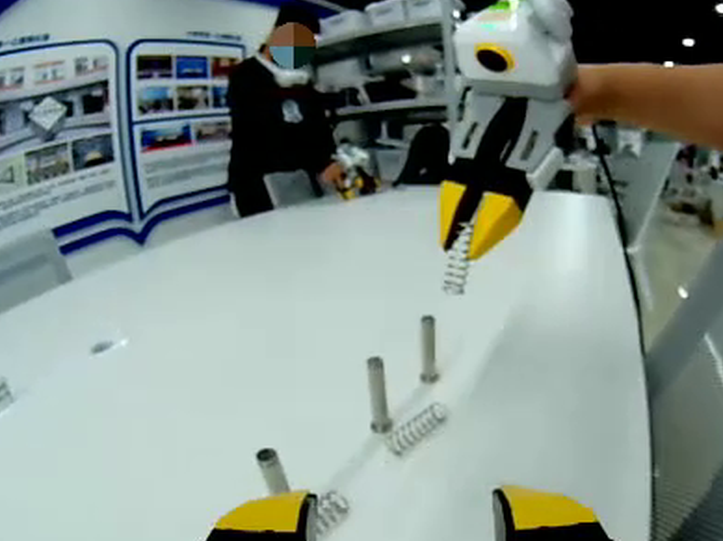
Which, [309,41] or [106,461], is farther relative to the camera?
[309,41]

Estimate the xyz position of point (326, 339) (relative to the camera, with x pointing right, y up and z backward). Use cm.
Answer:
(-3.9, -7.4, -42.2)

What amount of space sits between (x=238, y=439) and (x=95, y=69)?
2.40 m

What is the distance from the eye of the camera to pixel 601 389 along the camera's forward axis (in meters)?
0.28

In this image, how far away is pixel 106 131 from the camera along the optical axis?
1.84 meters

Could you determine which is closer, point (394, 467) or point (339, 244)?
point (394, 467)

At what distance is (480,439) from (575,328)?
21.5cm

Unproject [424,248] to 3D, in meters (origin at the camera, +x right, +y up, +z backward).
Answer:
(0.120, 0.044, -0.750)

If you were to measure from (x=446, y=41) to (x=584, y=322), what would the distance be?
2281 millimetres

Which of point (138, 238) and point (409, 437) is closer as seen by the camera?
point (409, 437)

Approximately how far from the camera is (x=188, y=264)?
2.645ft

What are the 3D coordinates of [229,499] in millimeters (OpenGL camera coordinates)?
(-89, -144, -214)

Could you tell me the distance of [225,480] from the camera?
0.23m

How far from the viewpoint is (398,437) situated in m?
0.26

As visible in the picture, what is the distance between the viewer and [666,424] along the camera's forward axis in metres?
0.23

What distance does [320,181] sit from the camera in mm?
1723

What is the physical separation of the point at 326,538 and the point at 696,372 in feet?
1.02

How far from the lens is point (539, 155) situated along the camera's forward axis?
0.23 metres

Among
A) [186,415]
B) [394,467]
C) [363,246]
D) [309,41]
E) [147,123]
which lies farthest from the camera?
[147,123]

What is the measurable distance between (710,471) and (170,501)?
36.2 cm

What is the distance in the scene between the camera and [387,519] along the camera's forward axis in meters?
0.19

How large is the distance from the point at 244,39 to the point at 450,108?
1.66 metres

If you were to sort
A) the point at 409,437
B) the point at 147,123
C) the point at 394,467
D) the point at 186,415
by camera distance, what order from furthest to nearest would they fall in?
the point at 147,123
the point at 186,415
the point at 409,437
the point at 394,467
